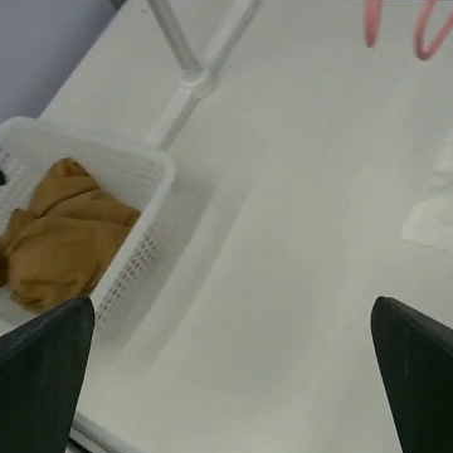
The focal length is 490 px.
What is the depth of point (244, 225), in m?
0.62
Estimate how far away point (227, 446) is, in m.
0.50
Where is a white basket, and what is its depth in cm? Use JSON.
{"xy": [137, 173], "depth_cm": 62.6}
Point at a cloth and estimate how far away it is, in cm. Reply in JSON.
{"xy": [59, 244], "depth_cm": 61.1}
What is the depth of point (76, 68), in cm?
92.0
